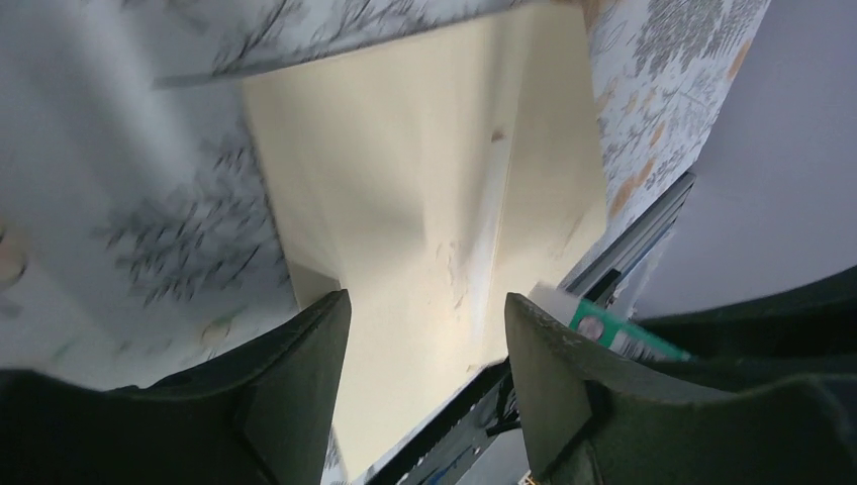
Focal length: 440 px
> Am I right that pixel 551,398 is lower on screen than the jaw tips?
yes
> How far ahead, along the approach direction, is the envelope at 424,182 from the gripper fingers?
0.037 meters
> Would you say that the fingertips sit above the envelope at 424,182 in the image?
no
